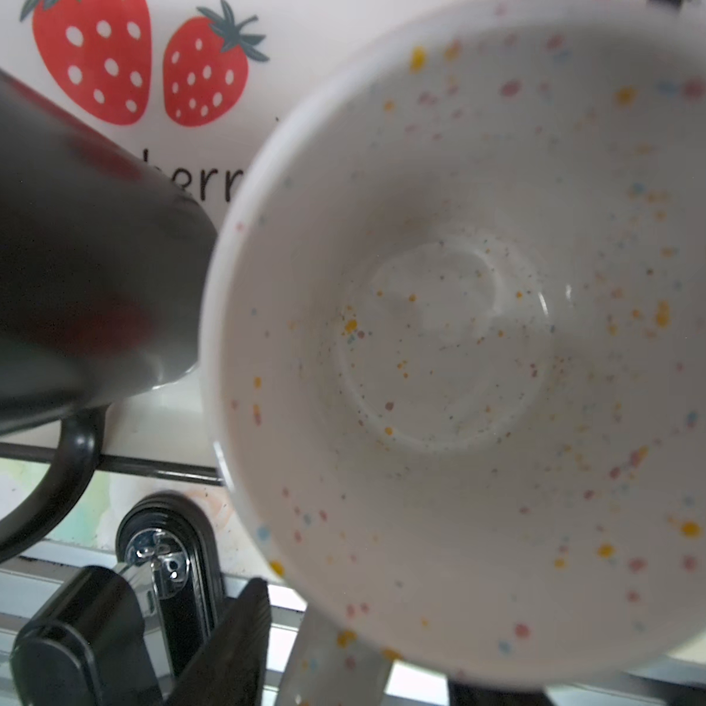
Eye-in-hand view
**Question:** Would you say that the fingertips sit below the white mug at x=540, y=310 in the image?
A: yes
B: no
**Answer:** A

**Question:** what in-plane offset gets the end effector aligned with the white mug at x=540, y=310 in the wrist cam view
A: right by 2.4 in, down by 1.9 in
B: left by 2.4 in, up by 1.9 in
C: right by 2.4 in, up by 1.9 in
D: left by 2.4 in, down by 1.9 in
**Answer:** C

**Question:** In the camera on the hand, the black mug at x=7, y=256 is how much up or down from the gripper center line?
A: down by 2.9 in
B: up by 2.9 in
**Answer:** B

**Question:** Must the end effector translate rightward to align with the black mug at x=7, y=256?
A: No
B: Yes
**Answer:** A

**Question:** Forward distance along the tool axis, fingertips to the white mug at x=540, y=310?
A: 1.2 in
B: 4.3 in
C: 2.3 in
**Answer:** C

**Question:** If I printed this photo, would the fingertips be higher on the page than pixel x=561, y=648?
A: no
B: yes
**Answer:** B

